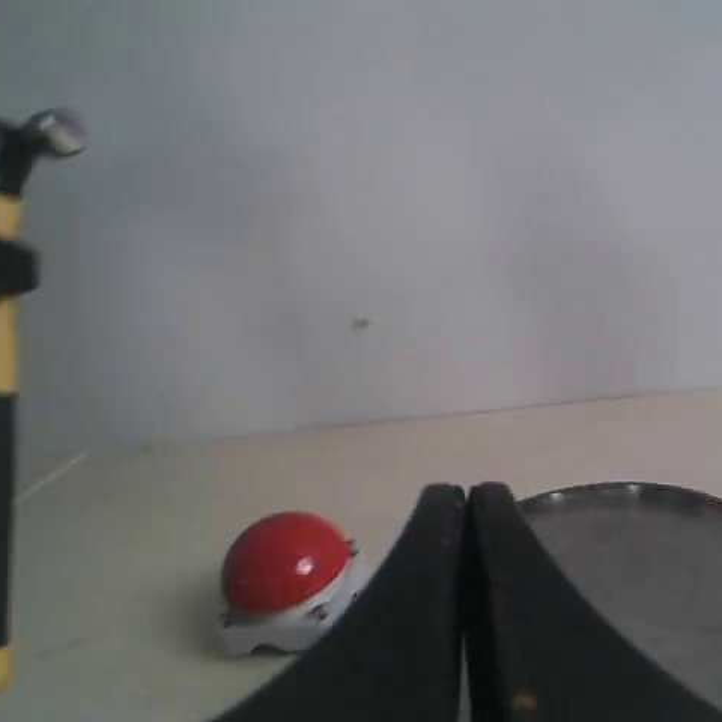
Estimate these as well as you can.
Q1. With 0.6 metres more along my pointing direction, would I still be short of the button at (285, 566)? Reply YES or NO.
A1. NO

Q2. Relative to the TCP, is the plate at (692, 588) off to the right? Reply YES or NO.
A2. YES

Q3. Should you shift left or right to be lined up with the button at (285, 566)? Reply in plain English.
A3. Measured against the claw, the button at (285, 566) lies left.

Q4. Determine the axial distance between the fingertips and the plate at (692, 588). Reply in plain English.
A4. The forward distance from the fingertips along the gripper's pointing direction to the plate at (692, 588) is 28.4 centimetres.

